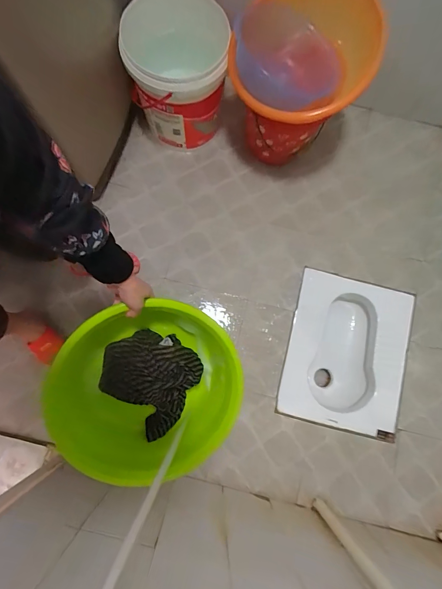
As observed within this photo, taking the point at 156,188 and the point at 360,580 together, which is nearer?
the point at 360,580

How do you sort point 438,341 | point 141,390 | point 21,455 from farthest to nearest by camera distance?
1. point 438,341
2. point 21,455
3. point 141,390

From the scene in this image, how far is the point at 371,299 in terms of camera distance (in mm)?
1153

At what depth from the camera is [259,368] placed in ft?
3.54

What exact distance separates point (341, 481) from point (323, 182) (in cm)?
106.7

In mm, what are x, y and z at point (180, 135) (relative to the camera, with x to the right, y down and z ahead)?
(-143, -568, 1118)

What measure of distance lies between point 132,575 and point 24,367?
0.78m

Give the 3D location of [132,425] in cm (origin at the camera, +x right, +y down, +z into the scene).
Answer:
(-20.4, 30.3, 72.6)

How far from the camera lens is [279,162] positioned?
3.992 ft

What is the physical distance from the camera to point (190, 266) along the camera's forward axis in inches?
45.25

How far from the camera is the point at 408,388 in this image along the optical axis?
111.8 centimetres

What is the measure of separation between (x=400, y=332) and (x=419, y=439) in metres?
0.37

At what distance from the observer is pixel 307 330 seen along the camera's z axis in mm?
1152

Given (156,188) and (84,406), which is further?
(156,188)

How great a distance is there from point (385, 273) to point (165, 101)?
95.5cm

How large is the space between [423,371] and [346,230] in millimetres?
584

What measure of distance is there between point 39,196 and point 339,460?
1.13m

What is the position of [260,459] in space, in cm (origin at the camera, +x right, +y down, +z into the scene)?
(13.2, 54.2, 102.8)

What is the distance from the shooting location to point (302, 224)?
1.18 meters

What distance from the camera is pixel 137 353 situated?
0.66m

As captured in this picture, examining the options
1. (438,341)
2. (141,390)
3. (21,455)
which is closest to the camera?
(141,390)

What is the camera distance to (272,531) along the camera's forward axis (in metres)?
0.79

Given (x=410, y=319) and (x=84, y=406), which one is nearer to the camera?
(x=84, y=406)
